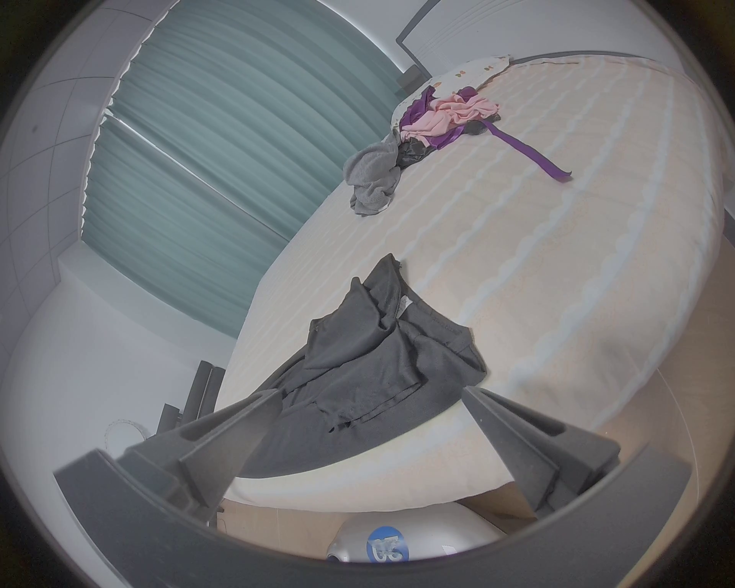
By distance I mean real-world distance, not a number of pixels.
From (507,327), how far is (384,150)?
52.7cm

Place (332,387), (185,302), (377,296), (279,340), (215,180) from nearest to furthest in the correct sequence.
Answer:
(332,387), (377,296), (279,340), (215,180), (185,302)

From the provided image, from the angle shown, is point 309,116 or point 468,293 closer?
point 468,293

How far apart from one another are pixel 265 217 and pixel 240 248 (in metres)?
0.414

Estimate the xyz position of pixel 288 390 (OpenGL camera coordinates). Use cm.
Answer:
(-13.6, -16.7, -31.1)

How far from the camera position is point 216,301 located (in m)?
1.970

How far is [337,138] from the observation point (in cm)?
127.8

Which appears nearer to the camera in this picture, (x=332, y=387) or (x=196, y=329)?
(x=332, y=387)

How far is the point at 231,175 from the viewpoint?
1.254m

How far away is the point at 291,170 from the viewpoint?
1361 millimetres

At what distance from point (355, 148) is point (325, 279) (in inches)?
55.94

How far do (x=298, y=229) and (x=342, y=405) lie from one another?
69.04 inches

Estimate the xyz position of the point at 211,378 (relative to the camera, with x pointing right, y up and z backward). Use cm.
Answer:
(-178.2, -95.8, -180.0)

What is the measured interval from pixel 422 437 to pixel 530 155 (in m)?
0.370

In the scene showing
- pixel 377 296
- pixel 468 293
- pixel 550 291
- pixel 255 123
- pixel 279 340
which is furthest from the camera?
pixel 255 123

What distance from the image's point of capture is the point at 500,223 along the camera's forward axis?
7.60 inches

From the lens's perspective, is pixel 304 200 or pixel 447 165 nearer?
pixel 447 165

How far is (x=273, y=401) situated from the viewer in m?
0.081

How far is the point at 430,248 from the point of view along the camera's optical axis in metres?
0.260

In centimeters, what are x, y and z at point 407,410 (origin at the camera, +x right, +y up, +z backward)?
(3.6, -10.2, -15.9)

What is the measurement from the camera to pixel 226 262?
1.722 metres

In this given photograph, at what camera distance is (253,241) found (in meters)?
1.663

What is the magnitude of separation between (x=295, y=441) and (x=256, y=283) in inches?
80.91
